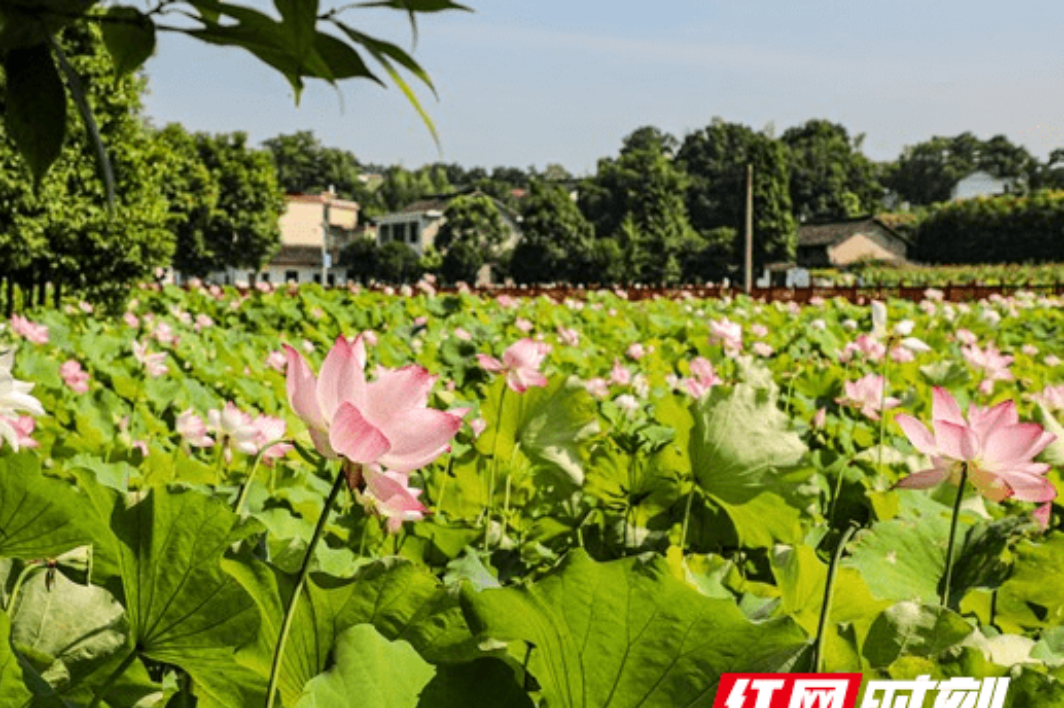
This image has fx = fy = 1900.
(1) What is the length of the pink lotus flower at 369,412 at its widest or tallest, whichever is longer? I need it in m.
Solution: About 0.22m.
